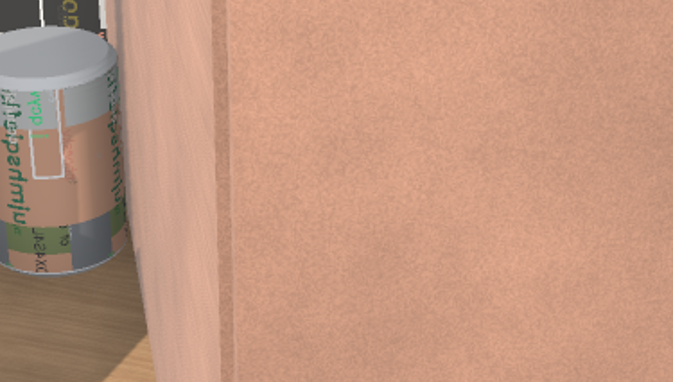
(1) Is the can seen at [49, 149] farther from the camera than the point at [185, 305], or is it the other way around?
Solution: The can seen at [49, 149].
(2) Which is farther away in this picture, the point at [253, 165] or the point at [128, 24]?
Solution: The point at [128, 24].
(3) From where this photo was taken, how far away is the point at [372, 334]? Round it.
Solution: 38 cm.
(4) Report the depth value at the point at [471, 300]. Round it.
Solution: 38 cm.
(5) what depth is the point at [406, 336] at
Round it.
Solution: 38 cm.
